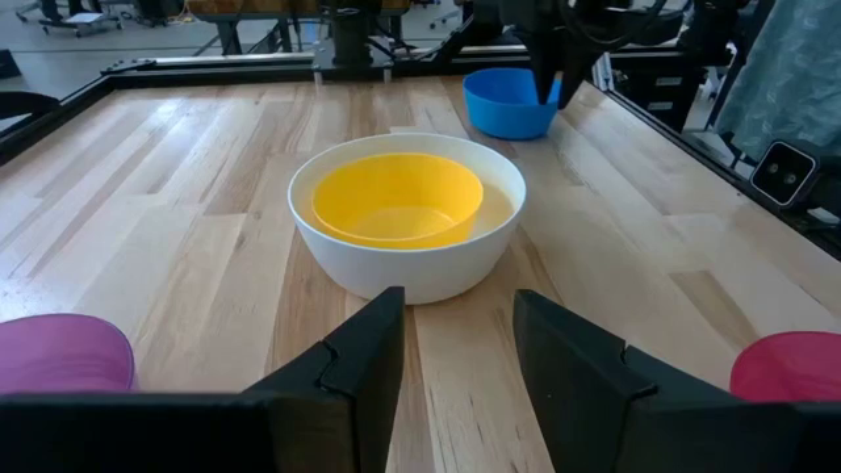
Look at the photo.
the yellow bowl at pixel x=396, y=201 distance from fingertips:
26.2 centimeters
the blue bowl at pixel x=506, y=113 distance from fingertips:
39.3 centimeters
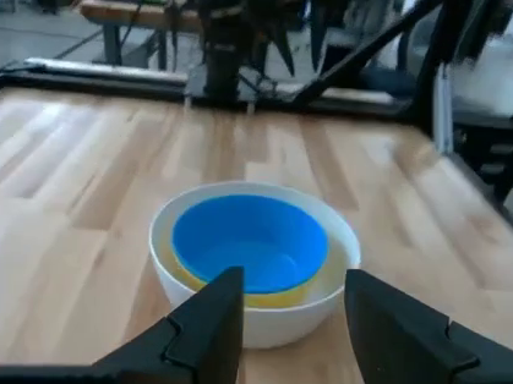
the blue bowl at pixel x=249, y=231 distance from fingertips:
26.7 centimeters
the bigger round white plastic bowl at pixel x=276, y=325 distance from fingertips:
16.3 centimeters
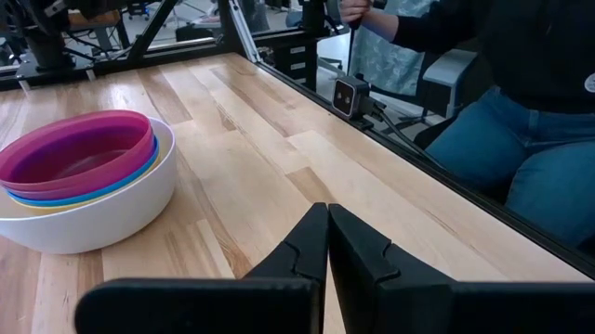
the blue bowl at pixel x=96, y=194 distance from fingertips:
20.6 centimeters
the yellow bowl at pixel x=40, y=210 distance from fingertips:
23.3 centimeters
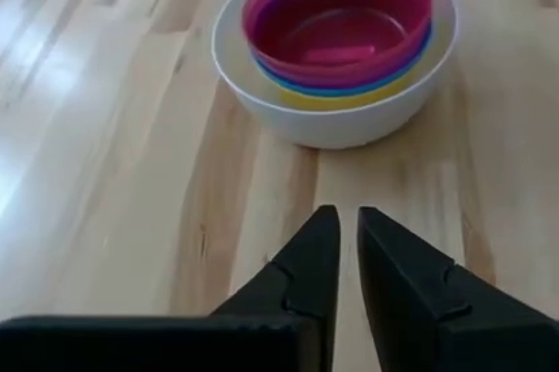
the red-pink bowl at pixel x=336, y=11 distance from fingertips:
25.9 centimeters
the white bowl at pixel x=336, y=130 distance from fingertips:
15.9 centimeters
